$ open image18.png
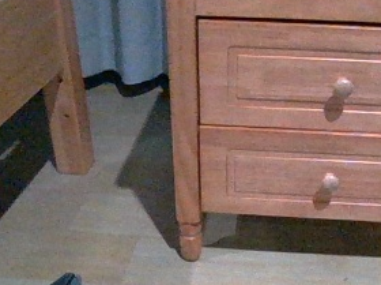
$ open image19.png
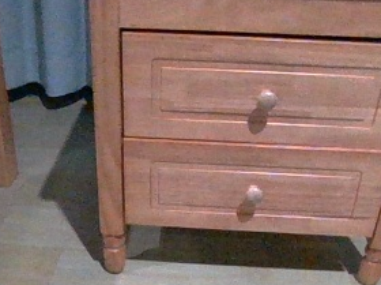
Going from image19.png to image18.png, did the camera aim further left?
yes
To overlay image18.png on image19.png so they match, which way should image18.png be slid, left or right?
left
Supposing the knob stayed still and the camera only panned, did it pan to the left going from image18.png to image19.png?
no
